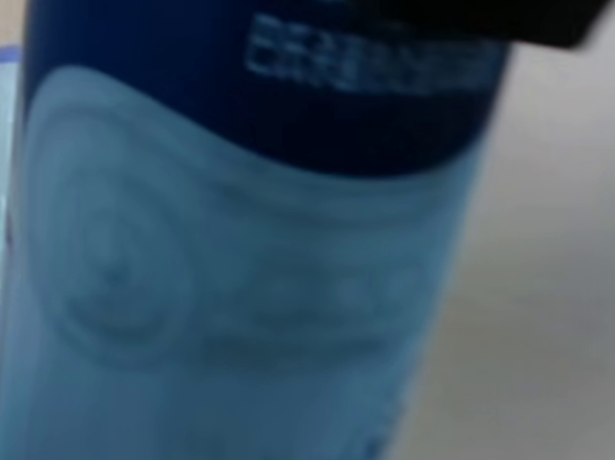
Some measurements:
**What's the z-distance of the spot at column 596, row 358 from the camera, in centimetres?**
about 39.2 centimetres

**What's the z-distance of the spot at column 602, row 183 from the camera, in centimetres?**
about 42.3 centimetres

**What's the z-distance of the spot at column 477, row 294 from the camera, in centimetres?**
about 40.1 centimetres

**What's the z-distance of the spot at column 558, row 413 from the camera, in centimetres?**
about 38.3 centimetres

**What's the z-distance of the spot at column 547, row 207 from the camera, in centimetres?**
about 41.7 centimetres

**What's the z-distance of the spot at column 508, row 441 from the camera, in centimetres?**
about 37.8 centimetres

